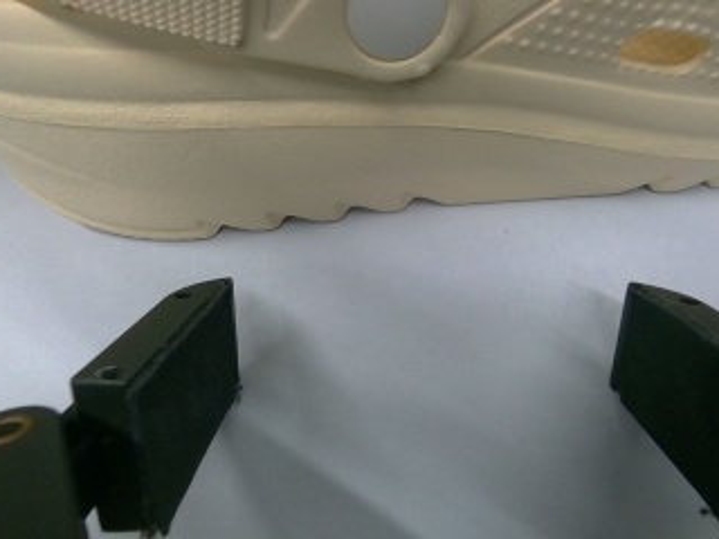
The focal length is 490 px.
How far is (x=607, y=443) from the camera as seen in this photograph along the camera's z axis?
0.090 meters

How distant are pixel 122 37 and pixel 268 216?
0.050 m

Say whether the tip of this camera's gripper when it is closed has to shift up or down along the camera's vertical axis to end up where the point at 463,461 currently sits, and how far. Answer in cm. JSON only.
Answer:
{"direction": "down", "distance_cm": 3.4}

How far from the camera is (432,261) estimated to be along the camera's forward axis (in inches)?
4.83

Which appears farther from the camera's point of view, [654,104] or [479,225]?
[479,225]

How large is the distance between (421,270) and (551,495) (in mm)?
57

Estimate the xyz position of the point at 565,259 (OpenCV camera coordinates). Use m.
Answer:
(0.053, -0.003, 0.123)

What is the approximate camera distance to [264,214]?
0.396 ft

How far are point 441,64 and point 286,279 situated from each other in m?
0.061

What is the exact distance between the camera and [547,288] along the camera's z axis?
0.119 meters

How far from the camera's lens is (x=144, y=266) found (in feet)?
0.404

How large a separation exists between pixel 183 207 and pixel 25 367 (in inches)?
1.88

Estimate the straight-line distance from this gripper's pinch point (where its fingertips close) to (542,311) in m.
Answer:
0.032

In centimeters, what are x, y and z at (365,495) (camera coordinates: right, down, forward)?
(0.1, 4.6, 9.9)

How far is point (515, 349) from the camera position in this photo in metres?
0.113

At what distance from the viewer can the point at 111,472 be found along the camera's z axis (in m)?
0.061

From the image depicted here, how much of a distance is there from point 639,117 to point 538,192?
2.9 centimetres

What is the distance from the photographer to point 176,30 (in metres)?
0.077

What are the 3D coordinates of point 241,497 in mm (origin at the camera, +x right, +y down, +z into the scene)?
(-20, 38, 83)

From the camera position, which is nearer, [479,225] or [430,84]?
[430,84]

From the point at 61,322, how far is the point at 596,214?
0.136 metres

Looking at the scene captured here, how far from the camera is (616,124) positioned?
107 mm

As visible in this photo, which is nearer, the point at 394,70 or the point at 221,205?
the point at 394,70

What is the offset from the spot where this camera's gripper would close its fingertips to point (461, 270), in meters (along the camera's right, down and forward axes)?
(0.013, -0.006, 0.010)

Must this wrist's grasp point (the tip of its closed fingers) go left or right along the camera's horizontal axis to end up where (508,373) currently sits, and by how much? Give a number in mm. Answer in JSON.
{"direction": "right", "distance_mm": 21}
